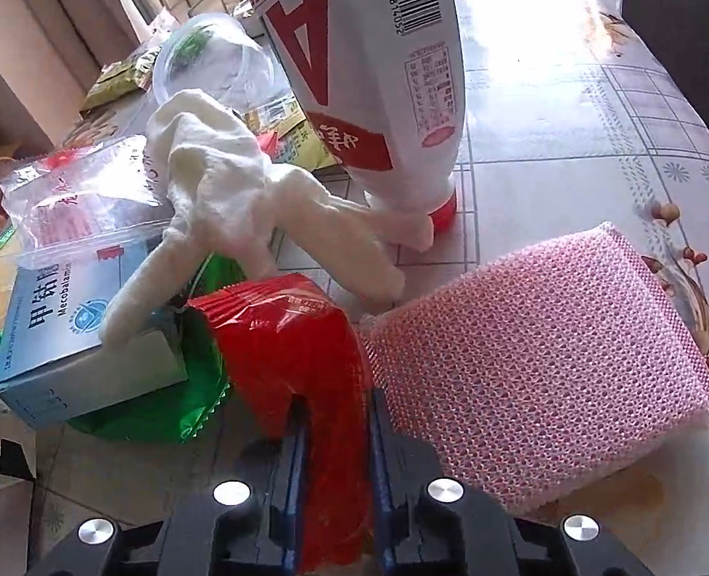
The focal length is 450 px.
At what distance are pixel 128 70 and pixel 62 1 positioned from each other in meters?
0.896

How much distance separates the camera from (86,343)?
129mm

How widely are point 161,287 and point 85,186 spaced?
0.285ft

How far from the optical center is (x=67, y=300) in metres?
0.142

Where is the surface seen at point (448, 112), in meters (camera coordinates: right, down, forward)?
(0.032, -0.059, 0.140)

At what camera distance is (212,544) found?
0.059 m

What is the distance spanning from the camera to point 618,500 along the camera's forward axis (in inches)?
4.61

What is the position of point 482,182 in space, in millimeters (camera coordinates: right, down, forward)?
(64, -53, 213)

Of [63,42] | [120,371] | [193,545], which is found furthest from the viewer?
[63,42]

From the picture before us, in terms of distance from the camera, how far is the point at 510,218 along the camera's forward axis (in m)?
0.196

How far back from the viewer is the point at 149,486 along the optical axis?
16.4 cm

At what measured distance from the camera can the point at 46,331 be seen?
0.439ft

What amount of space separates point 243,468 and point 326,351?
0.112 ft

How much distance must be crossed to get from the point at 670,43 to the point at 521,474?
933 mm

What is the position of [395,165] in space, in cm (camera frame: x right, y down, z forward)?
(1.4, -4.2, 15.0)

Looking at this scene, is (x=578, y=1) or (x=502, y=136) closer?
(x=502, y=136)

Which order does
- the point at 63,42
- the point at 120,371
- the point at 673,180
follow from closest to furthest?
the point at 120,371 < the point at 673,180 < the point at 63,42

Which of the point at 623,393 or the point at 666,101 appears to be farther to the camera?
the point at 666,101

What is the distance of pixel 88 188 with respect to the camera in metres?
0.172

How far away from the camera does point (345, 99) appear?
128mm

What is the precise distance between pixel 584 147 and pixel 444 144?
111 mm

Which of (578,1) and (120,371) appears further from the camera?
(578,1)

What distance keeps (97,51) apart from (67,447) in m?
1.275
